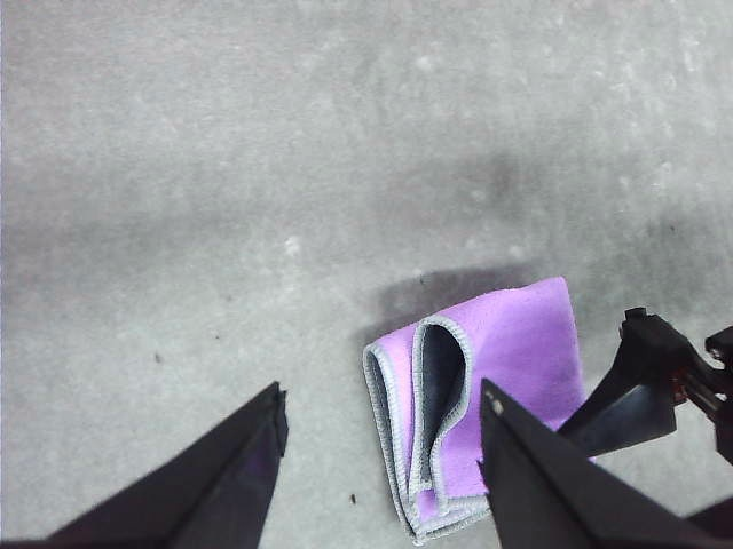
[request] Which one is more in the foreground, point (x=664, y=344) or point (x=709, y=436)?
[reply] point (x=664, y=344)
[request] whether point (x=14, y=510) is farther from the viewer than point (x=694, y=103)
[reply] no
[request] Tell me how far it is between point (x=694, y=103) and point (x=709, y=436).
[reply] 26.6 centimeters
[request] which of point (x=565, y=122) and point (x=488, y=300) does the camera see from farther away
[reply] point (x=565, y=122)
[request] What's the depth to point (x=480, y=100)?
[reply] 34.5 centimeters
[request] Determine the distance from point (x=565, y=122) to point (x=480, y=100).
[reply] 7.1 centimeters
